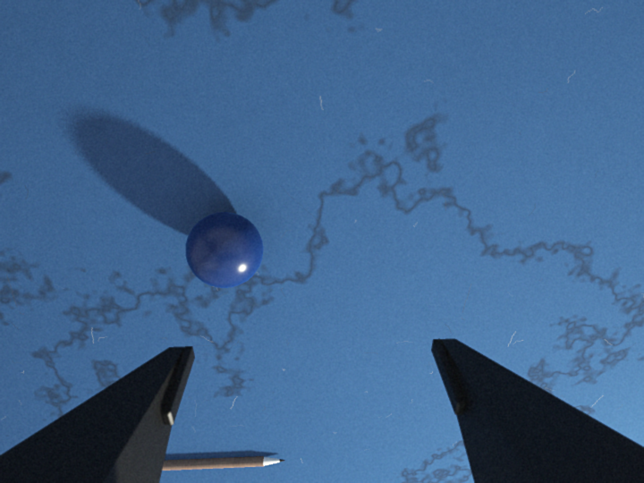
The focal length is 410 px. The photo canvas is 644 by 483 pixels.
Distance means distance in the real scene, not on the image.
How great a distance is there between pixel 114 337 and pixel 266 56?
0.693 ft

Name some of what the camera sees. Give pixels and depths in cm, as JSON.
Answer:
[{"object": "pen", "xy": [218, 462], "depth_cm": 34.1}, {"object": "ball", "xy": [224, 249], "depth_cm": 20.9}]

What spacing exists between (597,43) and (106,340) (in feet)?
1.133

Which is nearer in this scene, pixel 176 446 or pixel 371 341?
pixel 371 341

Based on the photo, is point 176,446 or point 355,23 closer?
point 355,23

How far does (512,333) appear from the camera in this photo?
0.982ft

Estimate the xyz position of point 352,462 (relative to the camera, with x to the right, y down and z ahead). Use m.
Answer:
(0.027, 0.196, 0.360)

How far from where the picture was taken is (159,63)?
0.203 metres

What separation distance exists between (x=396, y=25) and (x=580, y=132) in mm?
123

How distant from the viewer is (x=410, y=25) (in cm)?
20.2

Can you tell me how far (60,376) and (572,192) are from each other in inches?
14.53

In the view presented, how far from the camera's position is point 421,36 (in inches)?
8.04

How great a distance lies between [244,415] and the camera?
324mm

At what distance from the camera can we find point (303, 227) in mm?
250

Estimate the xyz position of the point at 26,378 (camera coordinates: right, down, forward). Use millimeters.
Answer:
(-214, 99, 294)

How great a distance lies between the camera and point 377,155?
0.231 meters

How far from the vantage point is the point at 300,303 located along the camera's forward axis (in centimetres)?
27.7

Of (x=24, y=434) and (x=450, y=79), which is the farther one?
(x=24, y=434)
